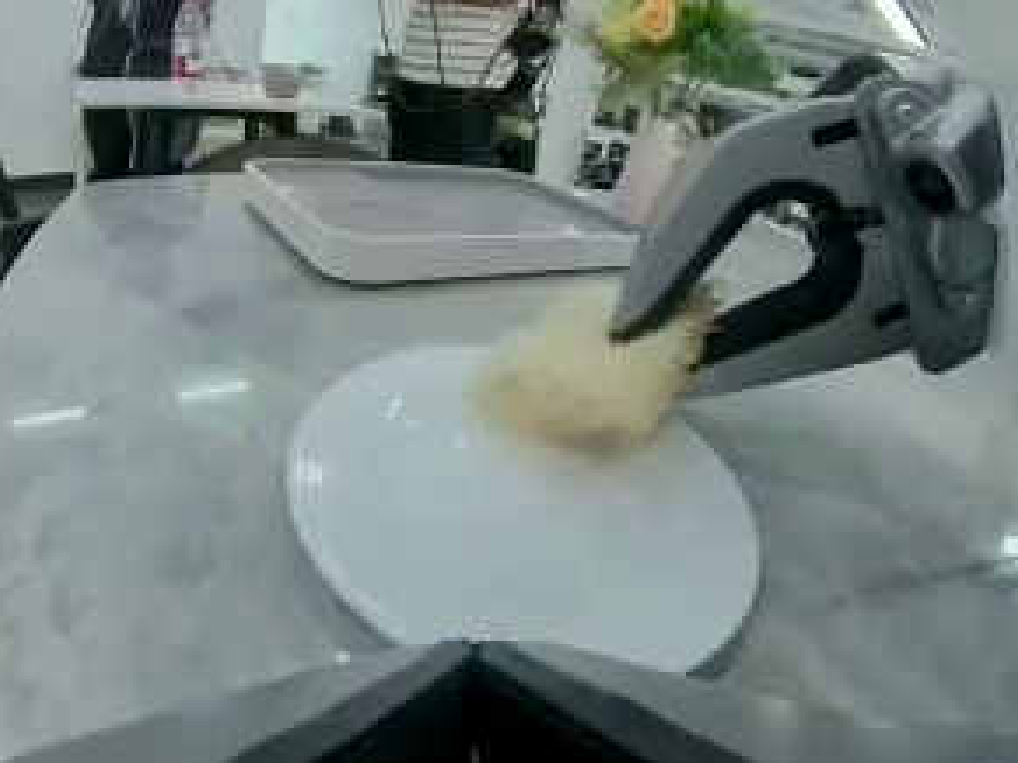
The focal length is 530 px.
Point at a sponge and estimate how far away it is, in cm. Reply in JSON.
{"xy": [575, 383], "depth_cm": 17.8}
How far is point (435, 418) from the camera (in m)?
0.186
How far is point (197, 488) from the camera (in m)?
0.146
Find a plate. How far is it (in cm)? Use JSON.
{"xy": [484, 533], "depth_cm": 14.7}
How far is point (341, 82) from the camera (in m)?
4.207
